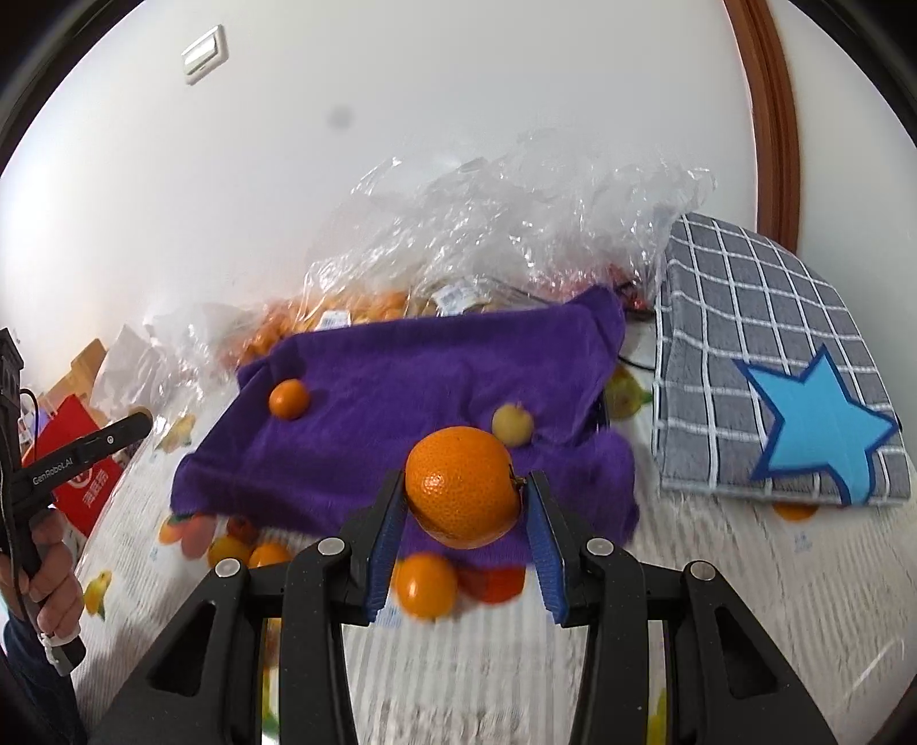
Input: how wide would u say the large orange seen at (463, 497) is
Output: 34 mm
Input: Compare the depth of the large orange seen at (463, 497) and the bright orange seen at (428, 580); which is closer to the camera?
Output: the large orange
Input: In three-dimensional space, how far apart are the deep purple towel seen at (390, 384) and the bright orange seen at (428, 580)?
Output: 202 mm
